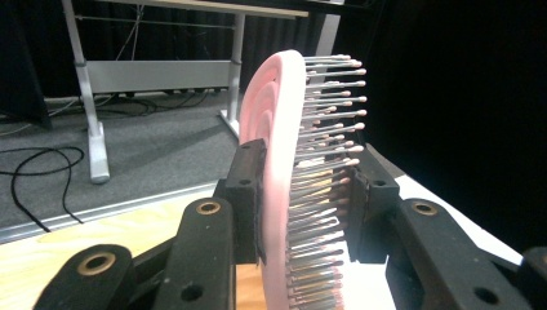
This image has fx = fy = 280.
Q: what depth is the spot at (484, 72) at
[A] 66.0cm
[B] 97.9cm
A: [B] 97.9cm
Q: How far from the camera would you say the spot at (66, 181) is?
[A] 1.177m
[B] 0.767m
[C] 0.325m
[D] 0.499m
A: [A] 1.177m
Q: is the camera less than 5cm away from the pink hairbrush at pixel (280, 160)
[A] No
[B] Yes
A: [A] No
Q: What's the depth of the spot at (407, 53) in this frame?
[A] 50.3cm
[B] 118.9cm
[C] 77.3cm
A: [B] 118.9cm
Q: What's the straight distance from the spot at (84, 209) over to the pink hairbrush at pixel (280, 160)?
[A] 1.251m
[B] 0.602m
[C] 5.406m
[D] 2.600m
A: [A] 1.251m
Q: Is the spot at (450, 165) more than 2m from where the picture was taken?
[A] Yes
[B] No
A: [B] No
